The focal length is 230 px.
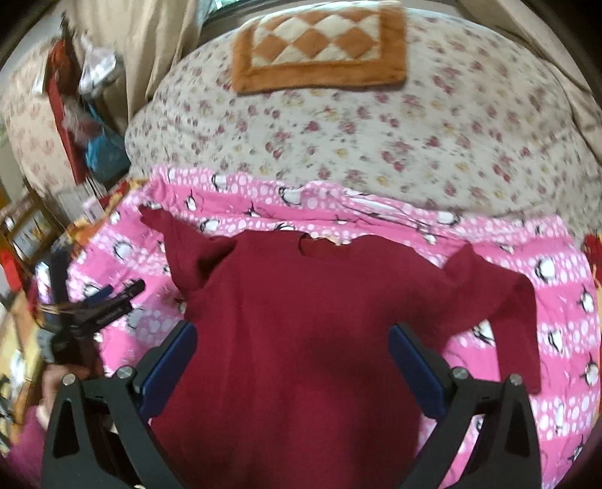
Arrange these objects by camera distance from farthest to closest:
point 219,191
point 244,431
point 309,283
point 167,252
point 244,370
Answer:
point 219,191 → point 167,252 → point 309,283 → point 244,370 → point 244,431

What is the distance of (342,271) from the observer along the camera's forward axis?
0.317m

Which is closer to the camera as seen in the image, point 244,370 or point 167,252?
point 244,370

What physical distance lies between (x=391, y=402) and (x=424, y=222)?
0.309 meters

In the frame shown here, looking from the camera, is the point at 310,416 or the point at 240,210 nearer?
the point at 310,416

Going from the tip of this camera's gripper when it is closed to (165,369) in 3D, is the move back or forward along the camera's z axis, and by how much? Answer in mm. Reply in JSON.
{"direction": "back", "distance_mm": 53}

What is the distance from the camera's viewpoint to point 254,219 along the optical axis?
48.8cm

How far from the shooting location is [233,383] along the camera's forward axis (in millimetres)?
230

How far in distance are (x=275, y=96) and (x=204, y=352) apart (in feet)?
1.671

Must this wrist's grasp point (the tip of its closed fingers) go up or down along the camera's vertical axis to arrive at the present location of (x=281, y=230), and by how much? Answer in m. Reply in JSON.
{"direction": "up", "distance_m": 0.086}

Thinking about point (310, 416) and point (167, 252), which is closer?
point (310, 416)

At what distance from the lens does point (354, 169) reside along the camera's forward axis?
408 mm

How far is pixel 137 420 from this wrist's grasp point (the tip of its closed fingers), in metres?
0.098

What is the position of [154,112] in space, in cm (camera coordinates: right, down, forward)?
(-46.3, -49.1, 56.5)

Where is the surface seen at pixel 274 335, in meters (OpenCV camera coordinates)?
(-0.020, 0.095, 0.269)

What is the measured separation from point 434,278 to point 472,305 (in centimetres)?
6.7

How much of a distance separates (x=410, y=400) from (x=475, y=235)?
0.324 m

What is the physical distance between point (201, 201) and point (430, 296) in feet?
1.721

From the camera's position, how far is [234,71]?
406 millimetres

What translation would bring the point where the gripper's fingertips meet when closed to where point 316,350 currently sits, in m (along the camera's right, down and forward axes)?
(0.029, 0.070, 0.119)

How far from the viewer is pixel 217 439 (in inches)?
7.16

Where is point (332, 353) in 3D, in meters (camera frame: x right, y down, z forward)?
(0.046, 0.108, 0.241)

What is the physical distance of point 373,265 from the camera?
317 mm

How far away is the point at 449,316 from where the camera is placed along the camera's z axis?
0.224 meters

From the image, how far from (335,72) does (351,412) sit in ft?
1.802

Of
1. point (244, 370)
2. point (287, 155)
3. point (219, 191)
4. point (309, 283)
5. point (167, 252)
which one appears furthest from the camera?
point (219, 191)

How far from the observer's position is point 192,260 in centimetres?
33.5
